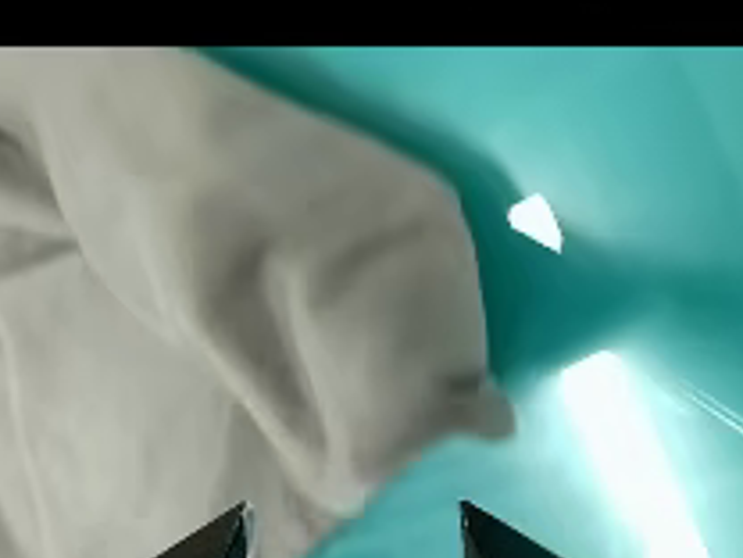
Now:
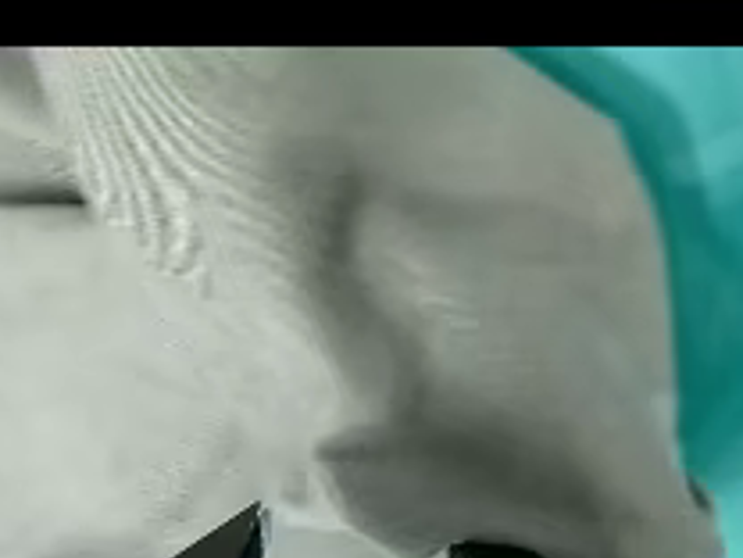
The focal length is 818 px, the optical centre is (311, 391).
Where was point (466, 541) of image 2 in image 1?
on the gripper
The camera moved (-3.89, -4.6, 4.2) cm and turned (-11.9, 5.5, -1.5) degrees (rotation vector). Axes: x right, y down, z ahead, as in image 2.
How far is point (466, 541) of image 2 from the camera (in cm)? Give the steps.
In image 1: it moves with the camera, so can't triangulate
Depth ≈ 17.6 cm
